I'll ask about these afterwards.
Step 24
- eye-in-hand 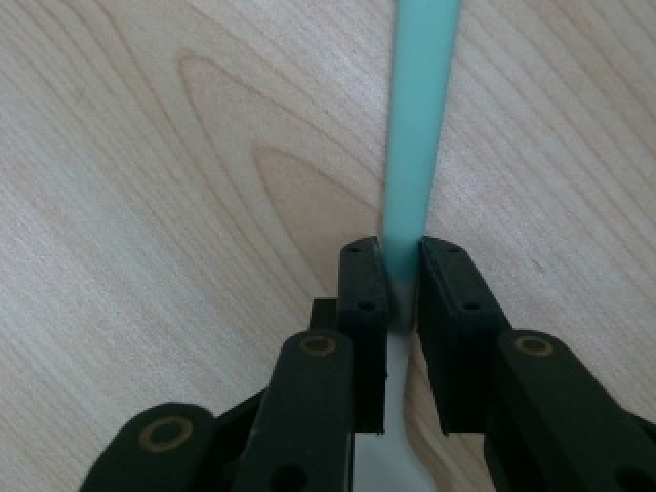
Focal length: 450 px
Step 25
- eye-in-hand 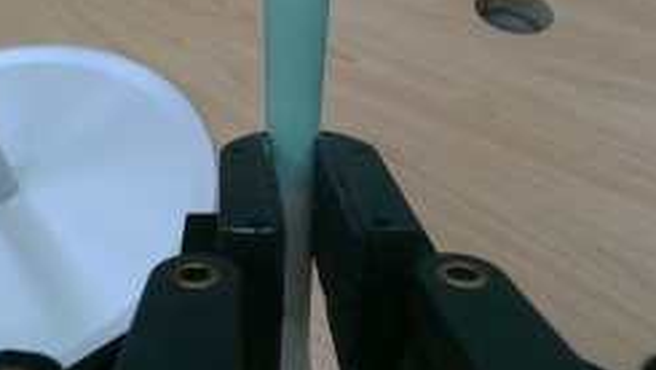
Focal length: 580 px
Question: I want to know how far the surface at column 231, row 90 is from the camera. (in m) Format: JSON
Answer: {"estimate_m": 0.33}

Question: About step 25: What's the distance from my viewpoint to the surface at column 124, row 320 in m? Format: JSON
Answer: {"estimate_m": 0.23}

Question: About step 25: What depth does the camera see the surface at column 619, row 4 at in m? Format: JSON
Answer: {"estimate_m": 0.41}

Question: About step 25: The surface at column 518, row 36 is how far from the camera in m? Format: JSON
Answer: {"estimate_m": 0.38}

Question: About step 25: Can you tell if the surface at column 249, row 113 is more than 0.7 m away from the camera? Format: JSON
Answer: {"estimate": false}

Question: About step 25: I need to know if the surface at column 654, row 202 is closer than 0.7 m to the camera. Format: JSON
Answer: {"estimate": true}

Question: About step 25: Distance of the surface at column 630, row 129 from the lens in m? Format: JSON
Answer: {"estimate_m": 0.34}

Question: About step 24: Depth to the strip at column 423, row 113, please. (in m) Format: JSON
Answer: {"estimate_m": 0.09}

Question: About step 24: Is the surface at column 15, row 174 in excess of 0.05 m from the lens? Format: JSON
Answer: {"estimate": true}

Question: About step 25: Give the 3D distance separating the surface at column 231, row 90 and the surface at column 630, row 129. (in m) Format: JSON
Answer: {"estimate_m": 0.22}

